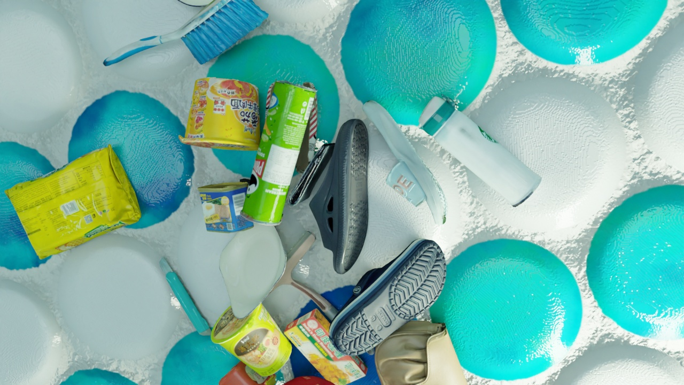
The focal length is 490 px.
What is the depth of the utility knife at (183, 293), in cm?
97.1
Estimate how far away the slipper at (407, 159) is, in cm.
83.3
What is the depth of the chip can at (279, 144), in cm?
81.5
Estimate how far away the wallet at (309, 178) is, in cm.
85.5
